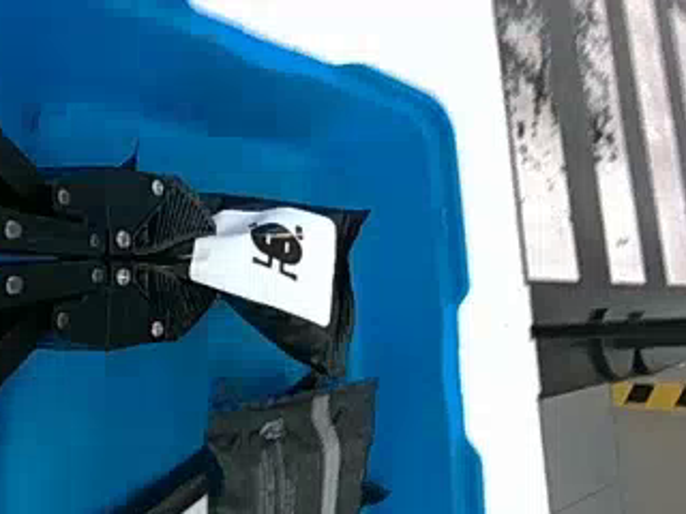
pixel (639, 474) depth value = 6.2 feet
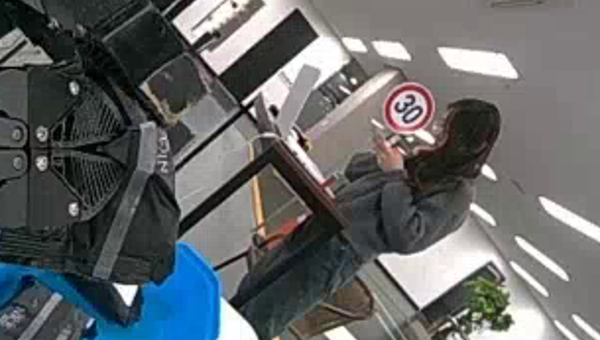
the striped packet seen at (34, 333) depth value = 1.1 feet
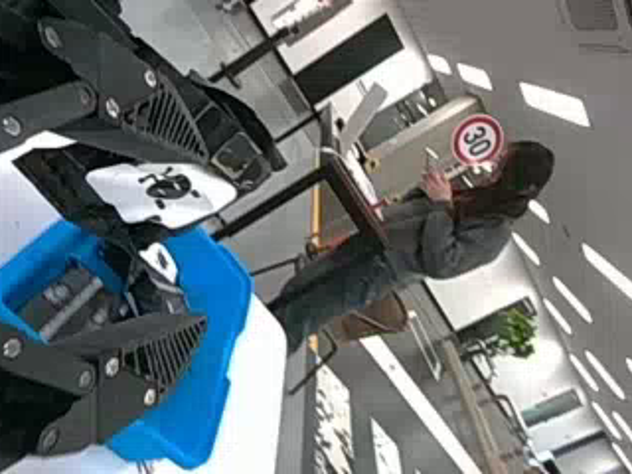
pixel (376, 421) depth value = 10.4 feet
